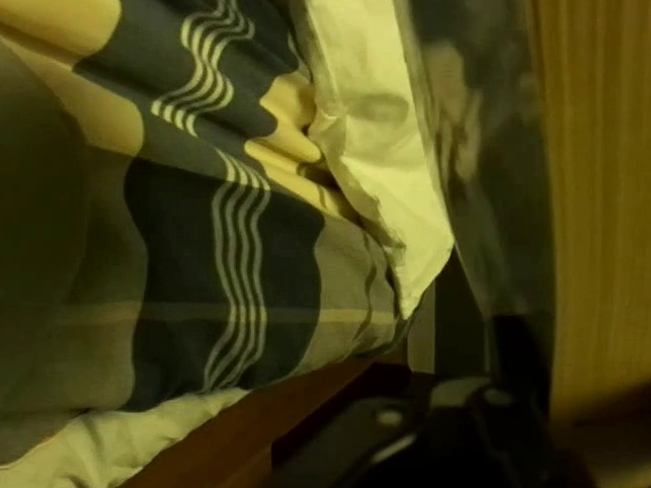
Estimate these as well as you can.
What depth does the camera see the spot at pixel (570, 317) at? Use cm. 12.0 cm
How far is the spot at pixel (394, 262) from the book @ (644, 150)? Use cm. 50.6 cm
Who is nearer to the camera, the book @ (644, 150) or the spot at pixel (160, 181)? The book @ (644, 150)
